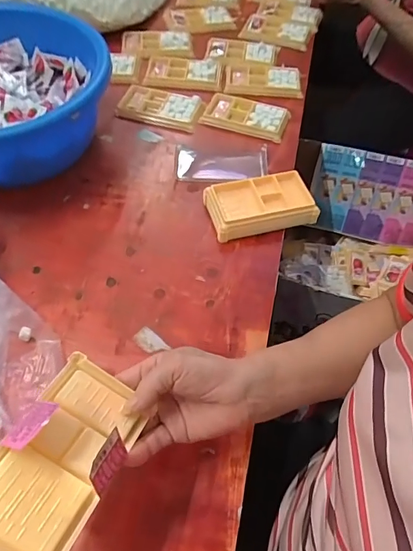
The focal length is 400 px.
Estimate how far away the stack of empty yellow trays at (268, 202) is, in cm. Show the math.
Edges: (209, 216), (311, 193)
Real span ≈ 14.2 cm
Apparent span = √((311 - 209)² + (216 - 193)²) = 105 px
Distance from the camera = focal length · real span / apparent span = 400 · 14.2 / 105 = 54.1 cm
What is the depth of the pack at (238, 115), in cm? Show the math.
Edges: (206, 107), (286, 127)
Real span ≈ 13.4 cm
Apparent span = √((286 - 206)² + (127 - 107)²) = 82 px
Distance from the camera = focal length · real span / apparent span = 400 · 13.4 / 82 = 65.4 cm
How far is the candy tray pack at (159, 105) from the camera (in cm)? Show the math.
Edges: (122, 98), (200, 115)
Real span ≈ 13.2 cm
Apparent span = √((200 - 122)² + (115 - 98)²) = 80 px
Distance from the camera = focal length · real span / apparent span = 400 · 13.2 / 80 = 66.0 cm
